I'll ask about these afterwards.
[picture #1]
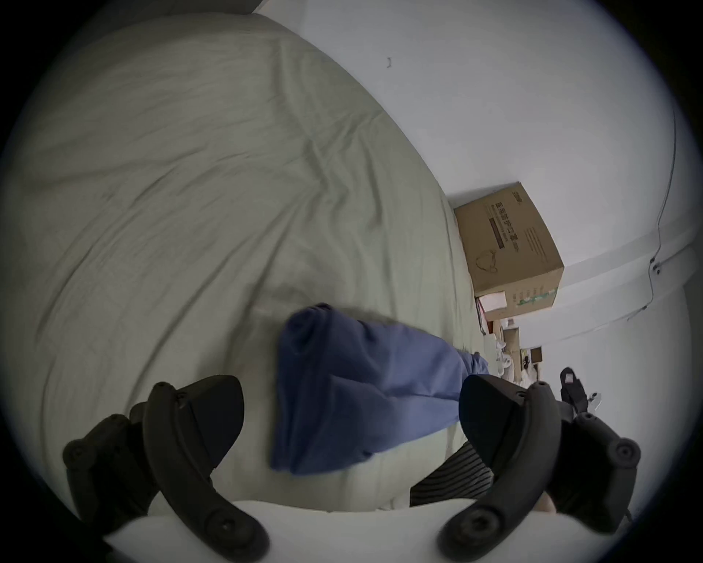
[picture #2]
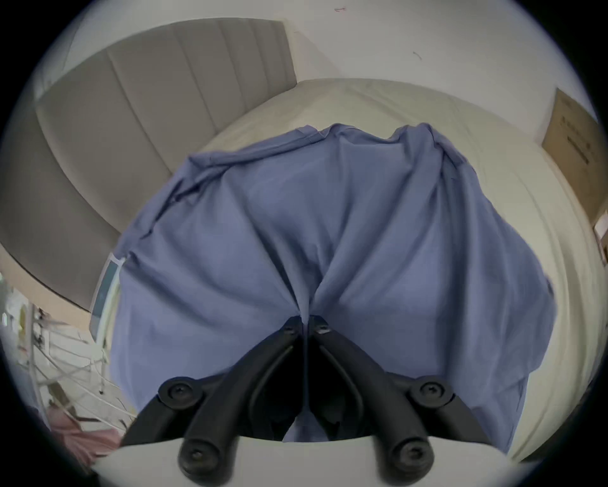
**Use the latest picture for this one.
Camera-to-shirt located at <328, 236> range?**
0.167 metres

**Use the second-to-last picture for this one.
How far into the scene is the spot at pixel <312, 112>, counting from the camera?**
0.259 metres

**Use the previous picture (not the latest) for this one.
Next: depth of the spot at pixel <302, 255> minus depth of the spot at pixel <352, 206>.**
-0.083 metres

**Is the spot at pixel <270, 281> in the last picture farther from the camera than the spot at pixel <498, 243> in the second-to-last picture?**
No

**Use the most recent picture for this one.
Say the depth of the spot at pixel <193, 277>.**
0.158 metres

